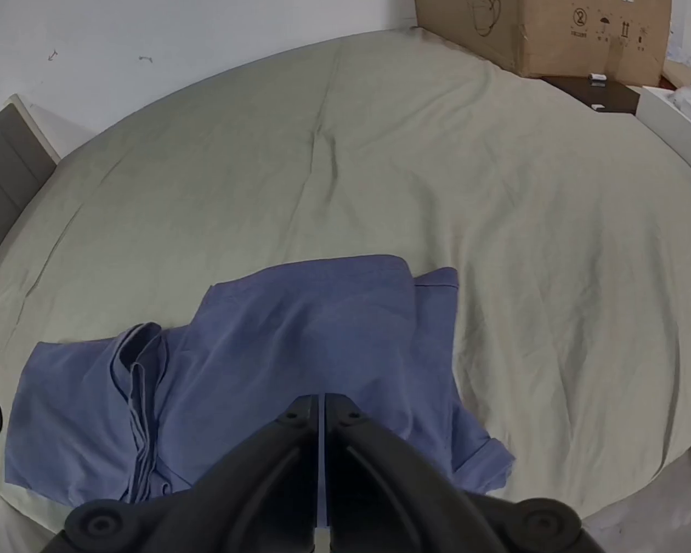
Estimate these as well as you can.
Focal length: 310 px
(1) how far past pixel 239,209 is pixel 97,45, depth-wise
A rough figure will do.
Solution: 29 centimetres, approximately.
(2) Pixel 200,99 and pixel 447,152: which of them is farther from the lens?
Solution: That's pixel 200,99.
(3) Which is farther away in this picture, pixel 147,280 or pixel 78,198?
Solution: Pixel 78,198 is the farther one.
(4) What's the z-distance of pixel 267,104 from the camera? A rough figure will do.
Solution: 52 centimetres, roughly.
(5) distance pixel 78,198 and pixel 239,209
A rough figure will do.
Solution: Around 50 centimetres, point to point.
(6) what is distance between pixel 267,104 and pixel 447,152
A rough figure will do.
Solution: About 37 centimetres.
